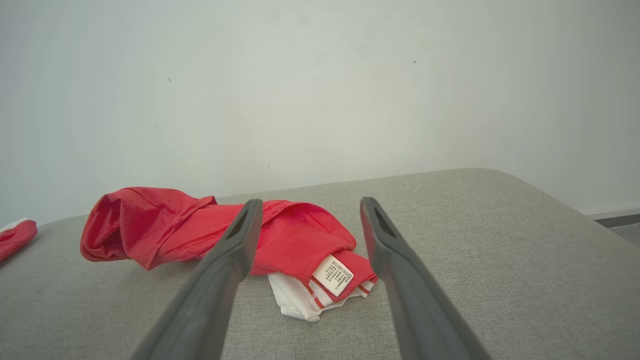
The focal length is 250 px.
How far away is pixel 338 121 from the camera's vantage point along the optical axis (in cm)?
61.3

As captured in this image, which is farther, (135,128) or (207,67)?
(135,128)

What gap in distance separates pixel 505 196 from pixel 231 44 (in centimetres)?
61.3

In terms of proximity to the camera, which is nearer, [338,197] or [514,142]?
[338,197]

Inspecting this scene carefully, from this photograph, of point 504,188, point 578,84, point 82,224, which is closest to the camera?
point 504,188

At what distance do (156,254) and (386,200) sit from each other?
314 millimetres

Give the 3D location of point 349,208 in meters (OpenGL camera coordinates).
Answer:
(0.048, -0.045, -0.381)

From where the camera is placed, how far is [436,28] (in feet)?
1.742

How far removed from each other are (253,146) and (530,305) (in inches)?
23.37

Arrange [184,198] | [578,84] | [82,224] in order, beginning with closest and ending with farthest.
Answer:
1. [184,198]
2. [82,224]
3. [578,84]

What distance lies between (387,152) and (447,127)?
0.158m

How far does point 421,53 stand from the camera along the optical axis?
0.550m

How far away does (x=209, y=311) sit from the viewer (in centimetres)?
6.5

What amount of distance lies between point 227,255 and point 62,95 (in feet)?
2.776

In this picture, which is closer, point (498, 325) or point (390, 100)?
point (498, 325)

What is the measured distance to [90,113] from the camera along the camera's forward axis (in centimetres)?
61.3

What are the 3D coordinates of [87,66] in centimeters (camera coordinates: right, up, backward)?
(-56.0, 27.5, -56.9)

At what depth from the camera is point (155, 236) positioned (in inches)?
10.57

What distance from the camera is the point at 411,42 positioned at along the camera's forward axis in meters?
0.542

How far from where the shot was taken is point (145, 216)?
26.9 cm

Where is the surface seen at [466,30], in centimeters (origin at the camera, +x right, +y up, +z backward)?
(32.6, 33.0, -53.0)

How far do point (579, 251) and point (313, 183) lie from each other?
1.718 feet

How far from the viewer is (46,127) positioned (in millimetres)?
629
